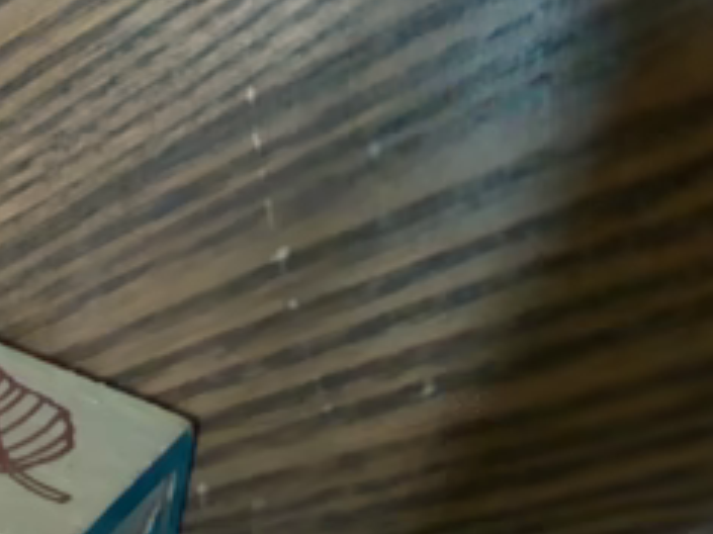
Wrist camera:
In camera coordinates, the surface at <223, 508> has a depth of 103 mm.
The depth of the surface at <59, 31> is 92 mm.
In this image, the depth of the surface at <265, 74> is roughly 89 mm.
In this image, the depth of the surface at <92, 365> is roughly 103 mm.
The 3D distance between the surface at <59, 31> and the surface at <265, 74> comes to 22 mm.
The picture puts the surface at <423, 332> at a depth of 92 mm.
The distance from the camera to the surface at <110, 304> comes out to 100 mm.
